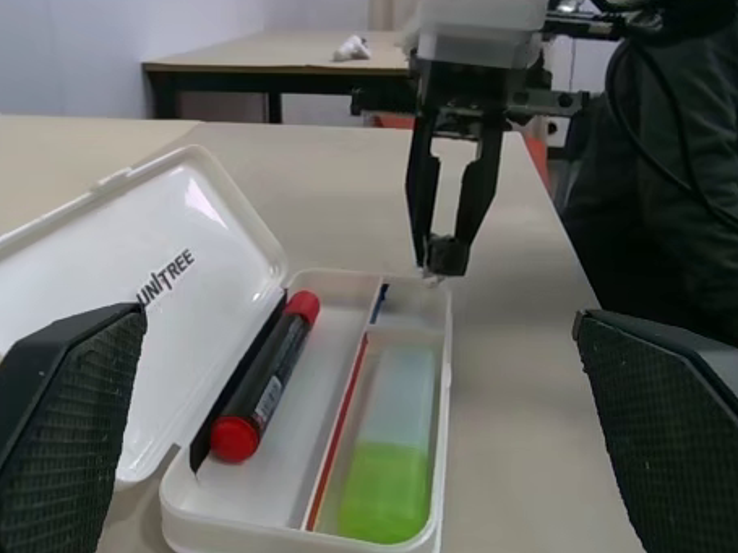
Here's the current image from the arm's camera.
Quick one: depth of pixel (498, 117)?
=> About 29.3cm.
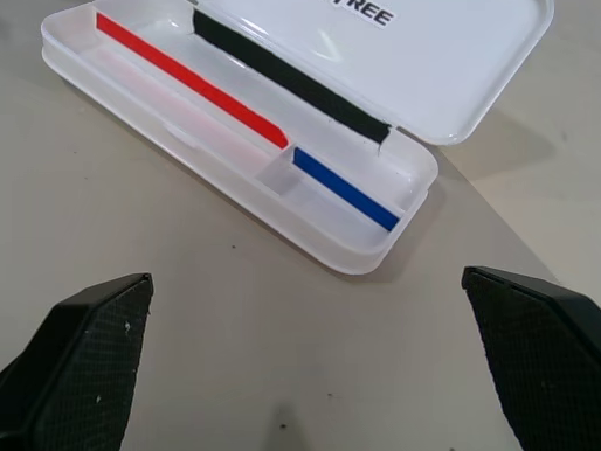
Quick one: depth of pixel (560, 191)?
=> About 28.9cm.
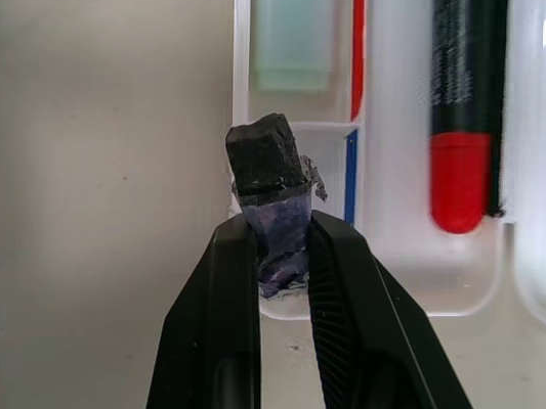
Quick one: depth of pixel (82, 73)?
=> About 13.8cm.
